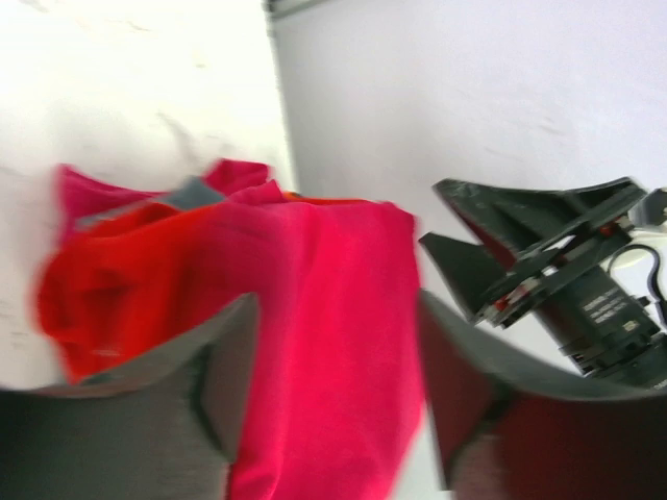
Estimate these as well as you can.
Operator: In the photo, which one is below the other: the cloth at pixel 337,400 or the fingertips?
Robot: the cloth at pixel 337,400
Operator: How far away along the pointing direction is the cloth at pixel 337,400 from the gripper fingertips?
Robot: 7 mm
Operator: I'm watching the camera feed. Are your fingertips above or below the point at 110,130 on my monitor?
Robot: below
